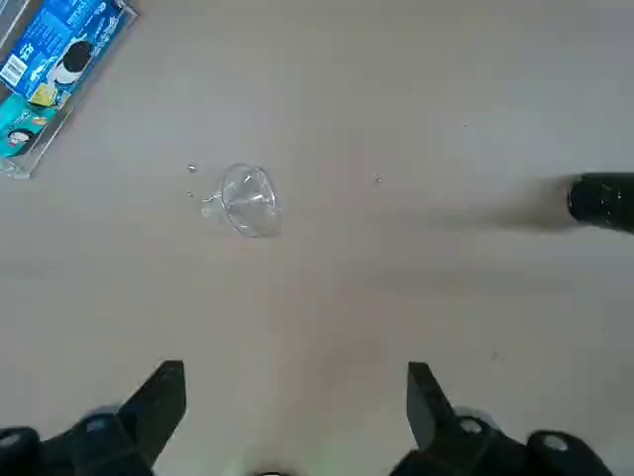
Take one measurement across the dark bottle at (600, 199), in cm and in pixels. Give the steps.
True span ≈ 8.1 cm
Edges: (600, 174), (600, 226)
Apparent span = 226 - 174 = 52 px
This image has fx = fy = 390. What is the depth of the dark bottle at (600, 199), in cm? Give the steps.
Depth = focal length × true span / apparent span = 390 × 8.1 / 52 = 60.8 cm
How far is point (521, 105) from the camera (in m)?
0.60
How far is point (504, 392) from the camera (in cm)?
68.8
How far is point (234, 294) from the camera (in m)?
0.65
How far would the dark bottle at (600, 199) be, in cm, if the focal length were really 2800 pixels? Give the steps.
Depth = focal length × true span / apparent span = 2800 × 8.1 / 52 = 436.2 cm
